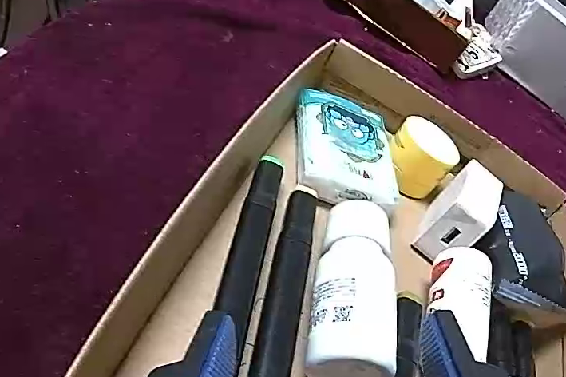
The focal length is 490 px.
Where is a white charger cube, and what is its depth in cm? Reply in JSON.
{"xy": [461, 211], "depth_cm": 23.1}
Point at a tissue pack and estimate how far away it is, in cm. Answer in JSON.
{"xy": [343, 146], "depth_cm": 25.3}
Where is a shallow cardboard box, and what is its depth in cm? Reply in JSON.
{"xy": [168, 237], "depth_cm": 15.4}
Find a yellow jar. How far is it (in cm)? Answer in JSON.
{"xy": [425, 155], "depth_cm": 26.4}
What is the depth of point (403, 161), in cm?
27.2
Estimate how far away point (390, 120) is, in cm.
32.0
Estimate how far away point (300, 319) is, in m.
0.20
